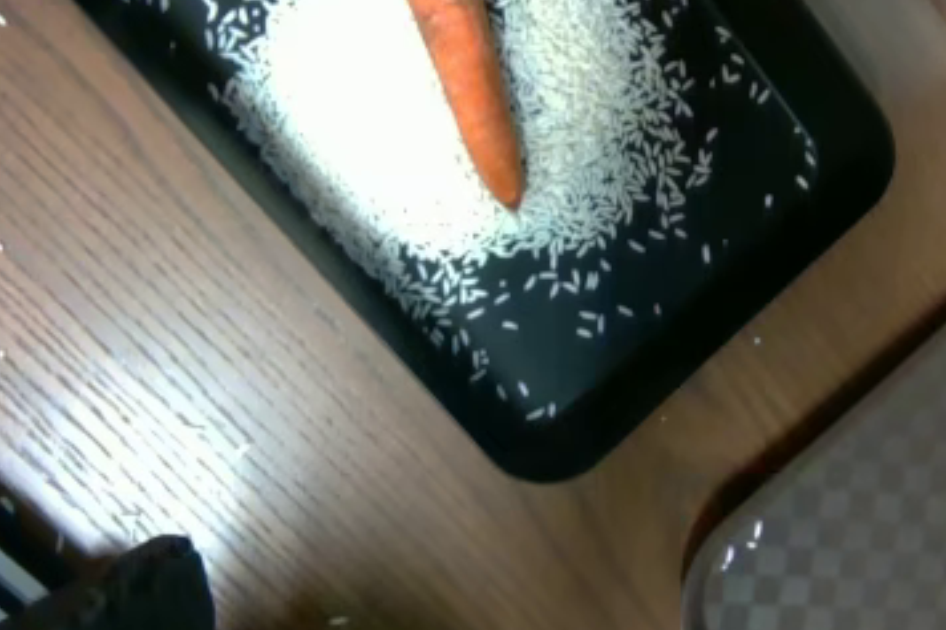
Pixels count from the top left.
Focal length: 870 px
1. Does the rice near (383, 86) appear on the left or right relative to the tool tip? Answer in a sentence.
The lateral correction needed for the rice near (383, 86) is to the left.
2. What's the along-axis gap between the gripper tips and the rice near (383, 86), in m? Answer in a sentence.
Along the gripper's pointing direction, the rice near (383, 86) lies ahead of the fingertips by 0.230 m.
